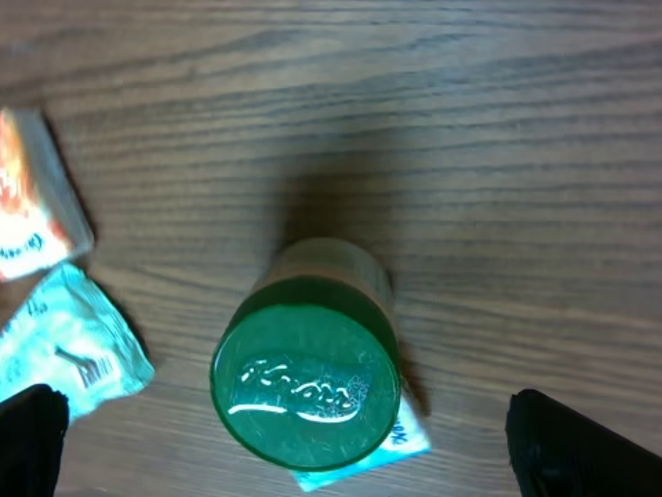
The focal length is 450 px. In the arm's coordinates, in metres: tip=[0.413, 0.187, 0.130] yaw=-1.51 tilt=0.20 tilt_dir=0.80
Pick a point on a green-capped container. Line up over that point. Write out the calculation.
Green-capped container: at (306, 359)
Spot straight below the gripper: (314, 325)
Gap right in the picture ~ -0.003 m
Gap up in the picture ~ -0.010 m
Picture right, in the arm's axes = (cos(yaw), sin(yaw)) = (cos(-1.51), sin(-1.51)) = (0.061, -0.998)
Picture up, in the arm's axes = (-sin(yaw), cos(yaw)) = (0.998, 0.061)
Move = gap right * picture right + gap up * picture up = -0.003 * (0.061, -0.998) + (-0.010) * (0.998, 0.061) = (-0.010, 0.002) m
Target = tip + move = (0.413, 0.187) + (-0.010, 0.002) = (0.403, 0.189) m
Distance to move = sqrt((-0.010)**2 + 0.002**2) = 0.010 m
Already lined up (within 0.02 m)? 0.010 < 0.02, so yes
